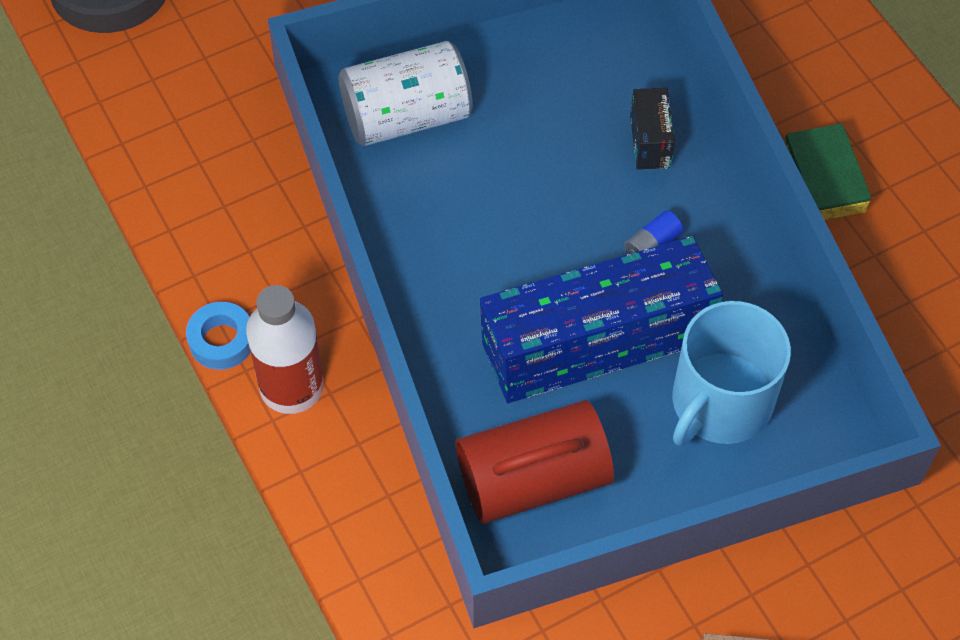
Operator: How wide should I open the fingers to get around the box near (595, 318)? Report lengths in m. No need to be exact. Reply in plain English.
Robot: It's about 0.1 metres across.
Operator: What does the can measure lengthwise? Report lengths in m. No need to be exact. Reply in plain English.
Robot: 0.1 metres or so.
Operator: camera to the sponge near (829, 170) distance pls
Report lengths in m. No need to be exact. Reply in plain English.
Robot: It's roughly 1.6 metres from the lens.
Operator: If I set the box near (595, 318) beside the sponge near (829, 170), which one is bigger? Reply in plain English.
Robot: I think the box.
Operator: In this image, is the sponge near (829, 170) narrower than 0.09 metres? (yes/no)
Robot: Yes.
